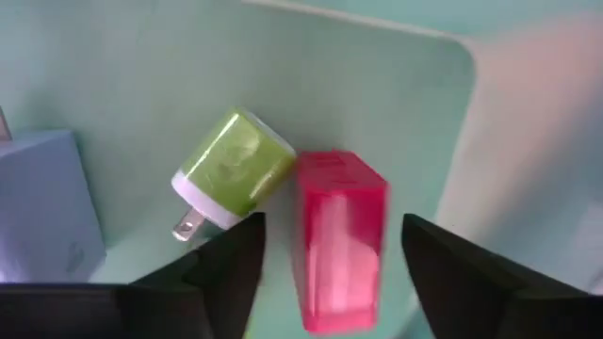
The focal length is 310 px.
Were this image turned on its side counterclockwise, would the pale lavender block at pixel x=42, y=201 be shown above or below the green plug adapter?

below

If the photo were cut along a vertical line running between the pale lavender block at pixel x=42, y=201 and the green plug adapter, which piece would hold the green plug adapter, the right or left one?

right

